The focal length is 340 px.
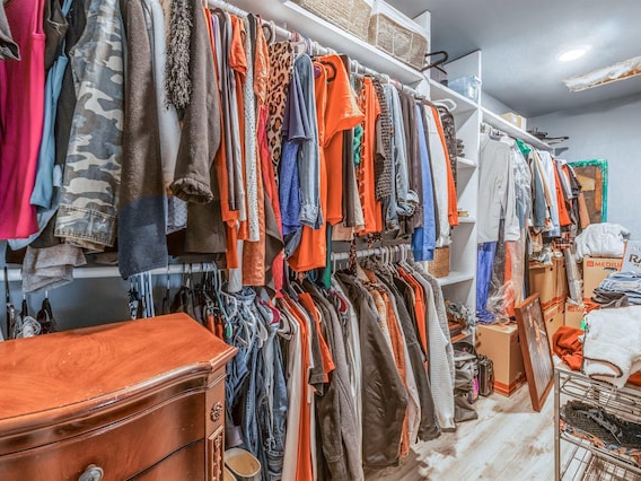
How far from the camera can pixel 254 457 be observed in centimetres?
105

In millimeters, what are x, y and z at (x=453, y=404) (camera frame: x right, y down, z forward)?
(640, 792, 1623)

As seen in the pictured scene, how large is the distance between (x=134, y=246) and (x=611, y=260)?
146 inches

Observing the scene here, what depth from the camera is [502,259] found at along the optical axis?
2.56 metres

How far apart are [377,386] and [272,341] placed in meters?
0.50

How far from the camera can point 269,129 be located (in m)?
1.15

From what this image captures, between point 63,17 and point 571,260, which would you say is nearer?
point 63,17

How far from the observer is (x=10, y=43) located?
685mm

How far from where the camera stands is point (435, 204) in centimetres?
163

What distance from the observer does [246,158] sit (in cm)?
99

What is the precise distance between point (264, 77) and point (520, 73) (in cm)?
280

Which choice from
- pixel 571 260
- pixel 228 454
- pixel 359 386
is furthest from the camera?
pixel 571 260

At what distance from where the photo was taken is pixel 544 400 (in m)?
2.04

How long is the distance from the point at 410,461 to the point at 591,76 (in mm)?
3253

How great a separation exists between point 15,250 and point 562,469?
2.32 metres

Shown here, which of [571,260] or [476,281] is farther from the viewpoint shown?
[571,260]

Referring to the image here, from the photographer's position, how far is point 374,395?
1.36 metres

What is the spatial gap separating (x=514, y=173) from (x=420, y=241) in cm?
151

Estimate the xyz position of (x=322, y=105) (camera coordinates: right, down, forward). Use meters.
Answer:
(0.01, -0.50, 1.24)

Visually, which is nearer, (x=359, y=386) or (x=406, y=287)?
(x=359, y=386)

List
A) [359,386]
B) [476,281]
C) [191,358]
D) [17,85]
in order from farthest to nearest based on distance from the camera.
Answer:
[476,281] > [359,386] > [17,85] > [191,358]

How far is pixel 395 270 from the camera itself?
175 cm

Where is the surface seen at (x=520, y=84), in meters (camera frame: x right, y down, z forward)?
(1.85, -1.44, 3.10)
